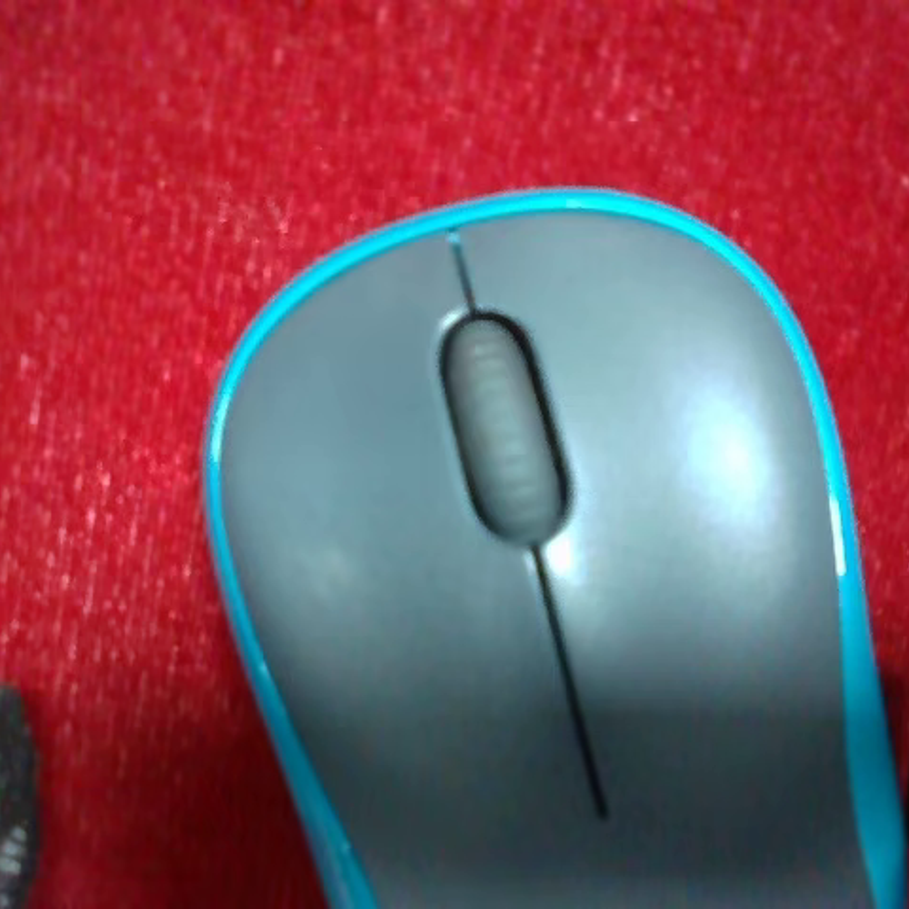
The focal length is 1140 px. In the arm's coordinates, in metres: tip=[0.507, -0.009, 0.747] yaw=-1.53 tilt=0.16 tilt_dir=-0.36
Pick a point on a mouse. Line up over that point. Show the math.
Mouse: at (531, 525)
Spot straight below the gripper: (485, 753)
Gap right in the image ≈ 0.003 m
Gap up in the image ≈ 0.029 m
Image right, in the arm's axes = (cos(yaw), sin(yaw)) = (cos(-1.53), sin(-1.53)) = (0.041, -0.999)
Image up, in the arm's axes = (-sin(yaw), cos(yaw)) = (0.999, 0.041)
Move = gap right · image right + gap up · image up = 0.003 · (0.041, -0.999) + 0.029 · (0.999, 0.041) = (0.029, -0.002) m
New position = tip + move = (0.507, -0.009) + (0.029, -0.002) = (0.536, -0.011) m
Distance to move = √(0.029² + (-0.002)²) = 0.029 m
Lined up before moving (within 0.02 m)? 0.029 ≥ 0.02, so no
